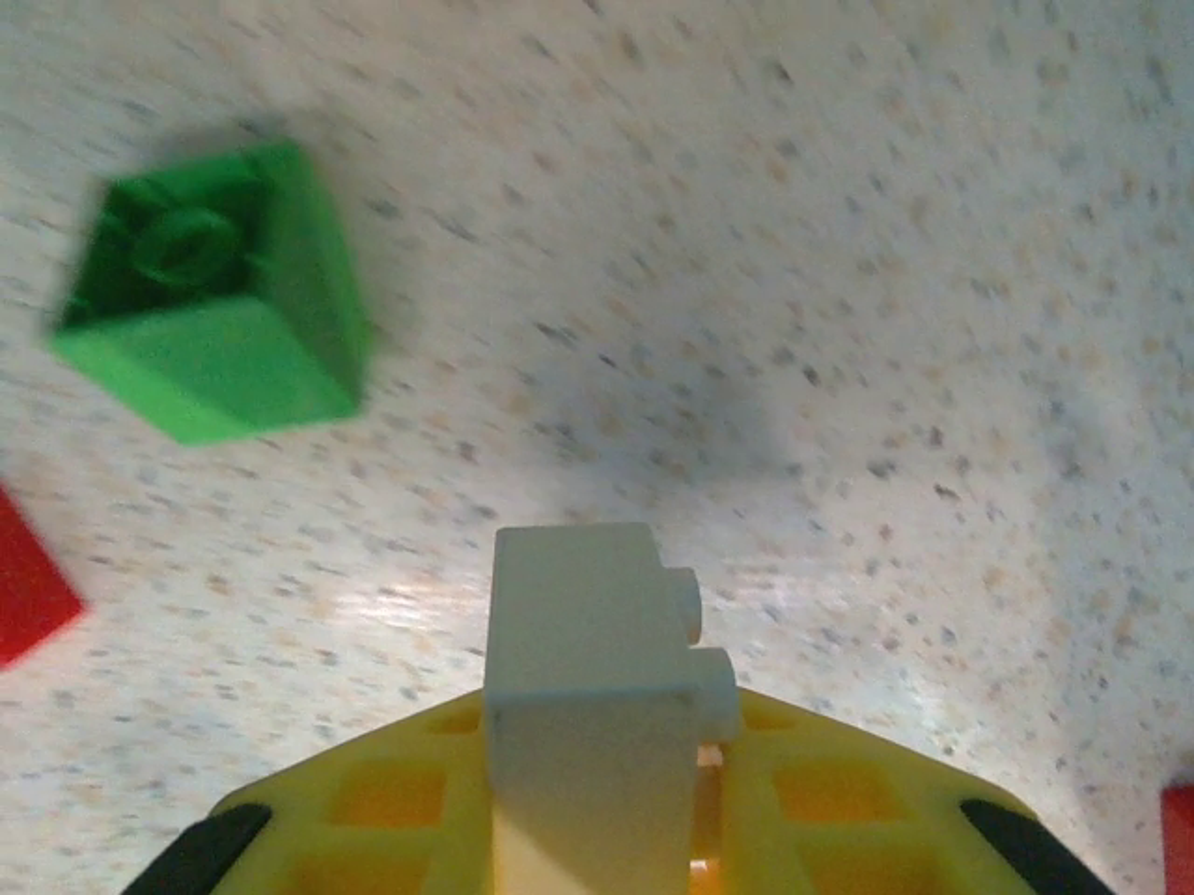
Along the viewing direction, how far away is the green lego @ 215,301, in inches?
Around 3.6 in.

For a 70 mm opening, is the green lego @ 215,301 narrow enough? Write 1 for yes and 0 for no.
1

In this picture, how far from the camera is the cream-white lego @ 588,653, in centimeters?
It's roughly 6.7 cm from the lens.

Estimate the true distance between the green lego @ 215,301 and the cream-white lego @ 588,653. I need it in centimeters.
Straight line: 6.5 cm.

